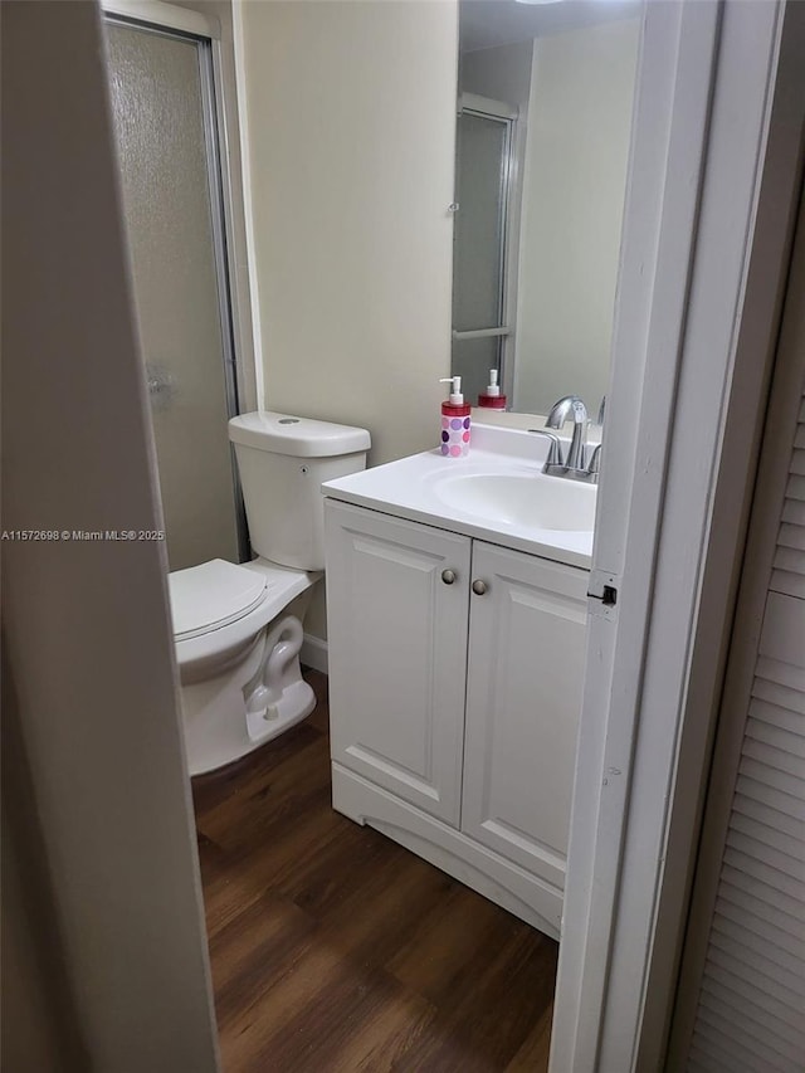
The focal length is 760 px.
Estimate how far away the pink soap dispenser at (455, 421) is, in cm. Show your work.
Edges: (455, 375), (455, 457)
Real span: about 18.9 cm
Span in the image = 457 - 375 = 82 px
Depth = focal length * real span / span in the image = 760 * 18.9 / 82 = 175.2 cm
